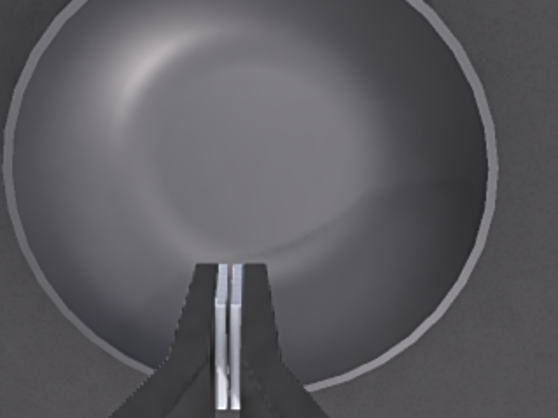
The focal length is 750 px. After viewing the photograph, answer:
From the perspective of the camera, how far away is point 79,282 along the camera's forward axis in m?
0.27

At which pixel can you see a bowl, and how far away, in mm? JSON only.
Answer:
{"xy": [252, 151], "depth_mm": 272}

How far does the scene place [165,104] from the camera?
26.6cm

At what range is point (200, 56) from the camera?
25.9 cm

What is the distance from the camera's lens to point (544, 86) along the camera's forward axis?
0.874 feet

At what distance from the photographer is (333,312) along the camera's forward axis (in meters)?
0.28
